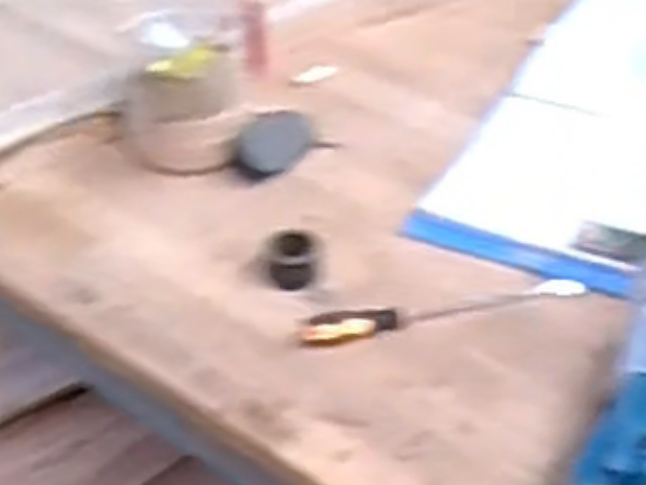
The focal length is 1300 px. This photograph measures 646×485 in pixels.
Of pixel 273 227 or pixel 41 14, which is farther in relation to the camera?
pixel 41 14

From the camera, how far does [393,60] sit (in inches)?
52.36

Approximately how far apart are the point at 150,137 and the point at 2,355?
0.410m

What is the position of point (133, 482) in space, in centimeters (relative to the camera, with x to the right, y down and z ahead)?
(-20.5, 25.9, 139.1)

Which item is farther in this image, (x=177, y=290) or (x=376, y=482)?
(x=177, y=290)

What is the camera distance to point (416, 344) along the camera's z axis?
1.006 metres

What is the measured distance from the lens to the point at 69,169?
1.187 meters

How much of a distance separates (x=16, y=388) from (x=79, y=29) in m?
0.403

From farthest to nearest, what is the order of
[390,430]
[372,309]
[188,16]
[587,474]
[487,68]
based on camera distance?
[487,68], [188,16], [372,309], [390,430], [587,474]

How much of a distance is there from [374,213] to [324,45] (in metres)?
0.254

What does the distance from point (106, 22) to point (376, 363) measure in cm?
63.5

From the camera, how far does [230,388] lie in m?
0.972

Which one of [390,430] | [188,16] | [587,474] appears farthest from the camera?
[188,16]

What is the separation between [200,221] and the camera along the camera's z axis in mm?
1127

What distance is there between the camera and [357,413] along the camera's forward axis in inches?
37.42

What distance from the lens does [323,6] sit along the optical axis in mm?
1353

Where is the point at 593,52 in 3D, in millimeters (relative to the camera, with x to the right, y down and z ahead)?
(260, -182, 1279)

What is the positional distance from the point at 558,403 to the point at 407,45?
1.700 feet

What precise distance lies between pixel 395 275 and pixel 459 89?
317mm

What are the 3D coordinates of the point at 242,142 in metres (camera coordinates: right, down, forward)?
(-0.072, -0.089, 1.177)

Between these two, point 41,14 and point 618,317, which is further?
point 41,14

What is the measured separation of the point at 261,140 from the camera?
3.857 feet

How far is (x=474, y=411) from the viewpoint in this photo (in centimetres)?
94.7
